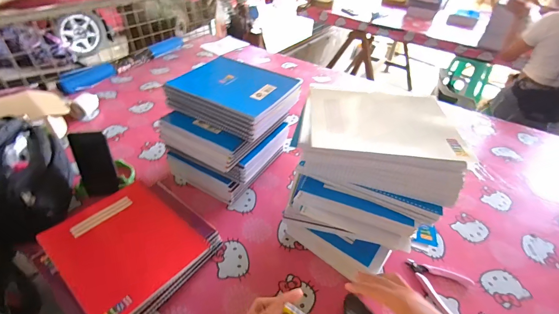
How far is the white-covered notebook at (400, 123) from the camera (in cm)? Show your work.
Edges: (309, 143), (475, 157)
Real span across the line of sight ≈ 29.4 cm
Span in the image = sqrt((475 - 309)^2 + (157 - 143)^2) = 167 px
Focal length ≈ 290 px
Depth = focal length * real span / span in the image = 290 * 29.4 / 167 = 51.1 cm
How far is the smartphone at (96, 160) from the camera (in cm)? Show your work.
Edges: (84, 131), (105, 195)
Real span across the line of sight ≈ 15.0 cm
Span in the image = sqrt((105 - 84)^2 + (195 - 131)^2) = 67 px
Depth = focal length * real span / span in the image = 290 * 15.0 / 67 = 64.9 cm
